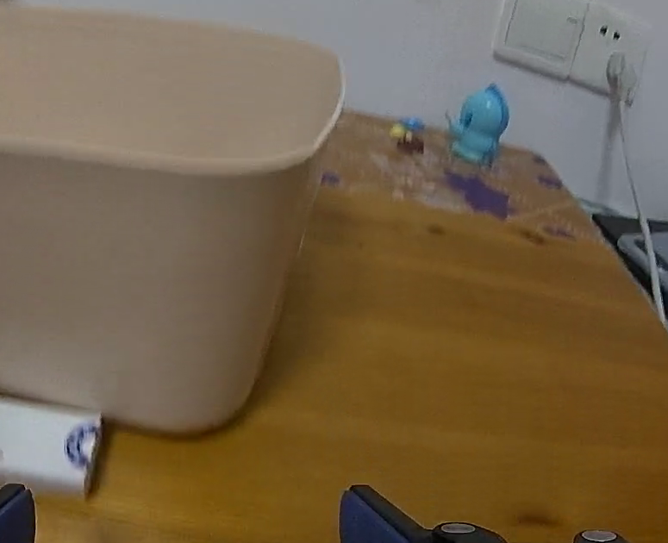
**Question:** the depth at point (60,182), in mm? Number only.
**Answer:** 164

**Question:** Given 800 mm, is point (421,205) nearer the camera than that? Reply YES or NO.
**Answer:** YES.

**Question:** Distance of point (257,404) from the lens, in mm? Number only.
**Answer:** 262

**Question:** Find the depth of point (592,144). Report lengths in mm. Number only.
**Answer:** 665

